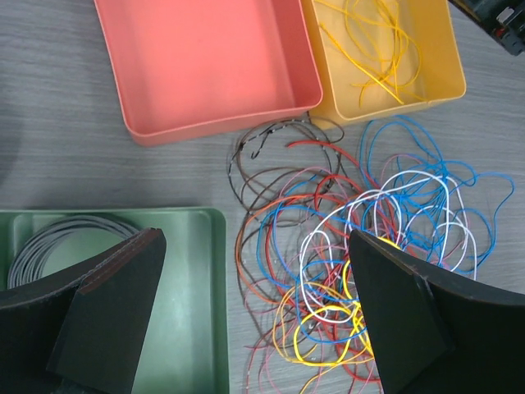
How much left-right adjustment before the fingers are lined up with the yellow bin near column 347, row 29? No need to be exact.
11 centimetres to the right
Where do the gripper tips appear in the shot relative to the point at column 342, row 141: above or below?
below
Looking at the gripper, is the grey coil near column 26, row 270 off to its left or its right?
left
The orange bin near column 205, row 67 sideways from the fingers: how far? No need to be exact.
5 centimetres to the left
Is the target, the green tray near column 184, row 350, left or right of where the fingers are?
left
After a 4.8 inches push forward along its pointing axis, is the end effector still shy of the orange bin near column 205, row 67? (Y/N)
Y
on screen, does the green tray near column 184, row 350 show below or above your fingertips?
below
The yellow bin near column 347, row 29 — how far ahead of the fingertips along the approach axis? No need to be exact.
about 32 centimetres
